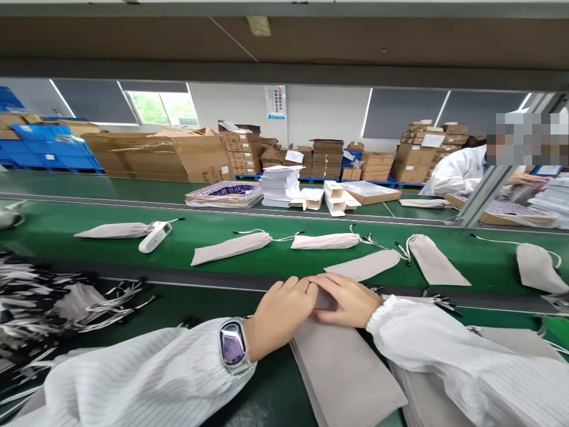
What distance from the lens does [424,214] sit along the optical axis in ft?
2.265

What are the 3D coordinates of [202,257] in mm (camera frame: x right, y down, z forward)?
(-174, 128, 442)

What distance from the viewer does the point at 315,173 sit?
10.604 ft

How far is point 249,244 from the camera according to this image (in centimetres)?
46.2

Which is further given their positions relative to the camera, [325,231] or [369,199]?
[369,199]

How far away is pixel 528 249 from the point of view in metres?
0.358

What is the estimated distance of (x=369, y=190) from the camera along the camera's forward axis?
773 mm

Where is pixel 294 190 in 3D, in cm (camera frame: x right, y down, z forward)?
(4.7, -12.1, 75.6)

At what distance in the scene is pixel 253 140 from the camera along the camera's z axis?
3.344 meters

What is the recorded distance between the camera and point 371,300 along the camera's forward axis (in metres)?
0.234

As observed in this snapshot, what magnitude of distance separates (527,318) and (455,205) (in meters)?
0.625

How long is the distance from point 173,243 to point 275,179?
0.391m

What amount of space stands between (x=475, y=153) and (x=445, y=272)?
0.876m

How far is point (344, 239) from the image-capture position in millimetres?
442

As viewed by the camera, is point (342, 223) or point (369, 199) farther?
point (369, 199)

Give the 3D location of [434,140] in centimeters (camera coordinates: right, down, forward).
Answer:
(225.1, -146.8, 243.0)

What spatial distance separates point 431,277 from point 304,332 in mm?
290

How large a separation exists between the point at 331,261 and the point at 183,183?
109.1 centimetres

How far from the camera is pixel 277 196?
2.302ft

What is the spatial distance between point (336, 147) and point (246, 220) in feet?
9.225
